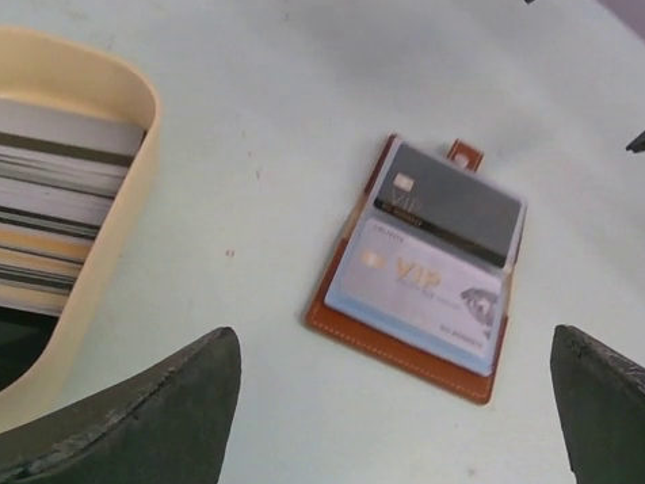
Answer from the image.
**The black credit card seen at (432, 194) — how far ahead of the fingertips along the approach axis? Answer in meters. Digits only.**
0.178

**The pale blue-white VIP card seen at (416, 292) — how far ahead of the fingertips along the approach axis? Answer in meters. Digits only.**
0.110

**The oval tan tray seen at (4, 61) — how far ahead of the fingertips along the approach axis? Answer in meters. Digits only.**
0.175

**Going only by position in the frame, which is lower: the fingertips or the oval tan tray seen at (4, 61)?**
The fingertips

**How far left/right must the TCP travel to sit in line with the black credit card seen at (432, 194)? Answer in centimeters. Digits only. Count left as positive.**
-2.1

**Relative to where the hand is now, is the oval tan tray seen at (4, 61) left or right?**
left

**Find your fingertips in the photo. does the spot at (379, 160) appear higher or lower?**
Higher

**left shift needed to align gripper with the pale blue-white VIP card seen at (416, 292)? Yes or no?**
No

